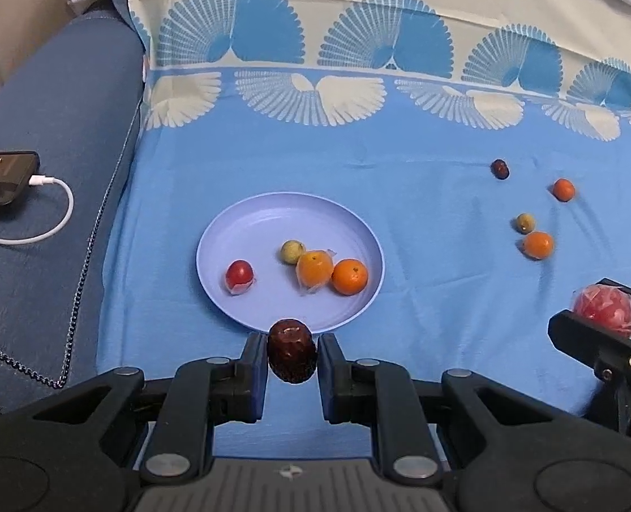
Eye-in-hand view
Which is at less depth: the small red fruit at (239,274) or the blue patterned sheet at (420,180)? Answer: the small red fruit
depth of the plate at (217,225)
Give it in inches. Roughly is fine. Answer: 18 inches
How far apart, point to point, are the blue patterned sheet at (420,180) and the point at (309,448)? Give it in inches. Roughly is fine. Answer: 16 inches
Depth-wise, the point at (70,90) or the point at (309,448): which comes first? Answer: the point at (309,448)
